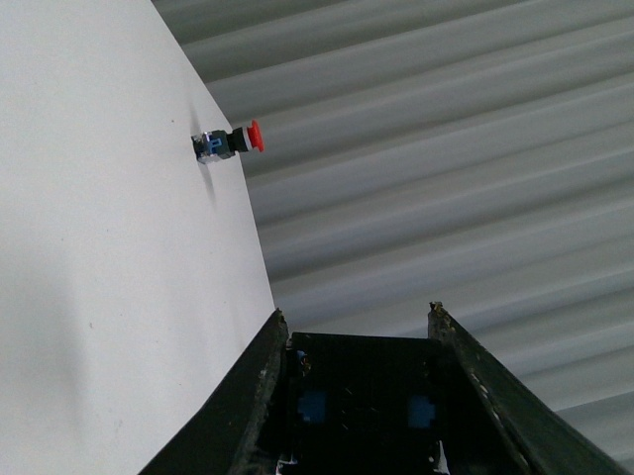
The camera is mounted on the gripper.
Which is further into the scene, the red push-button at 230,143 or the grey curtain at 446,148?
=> The grey curtain.
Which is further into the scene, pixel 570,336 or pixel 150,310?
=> Pixel 570,336.
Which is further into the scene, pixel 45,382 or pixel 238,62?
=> Pixel 238,62.
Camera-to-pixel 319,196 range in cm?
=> 92.9cm.
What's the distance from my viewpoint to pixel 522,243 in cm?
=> 92.2cm.
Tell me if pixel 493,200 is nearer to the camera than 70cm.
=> Nope.
